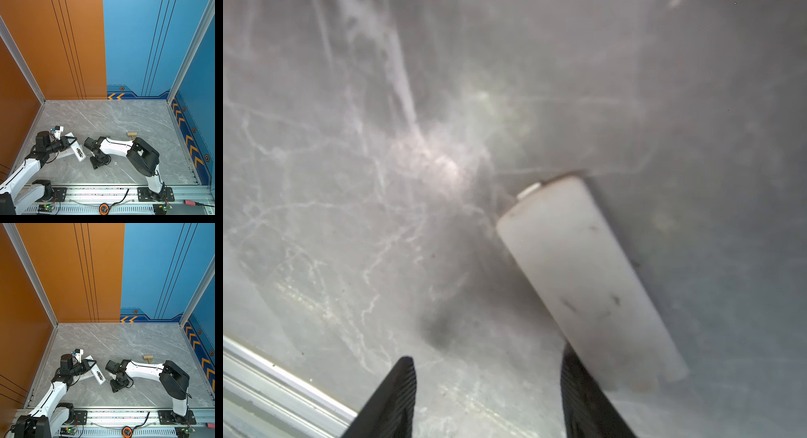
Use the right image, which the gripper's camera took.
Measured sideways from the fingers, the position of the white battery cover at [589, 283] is 0.026m right.
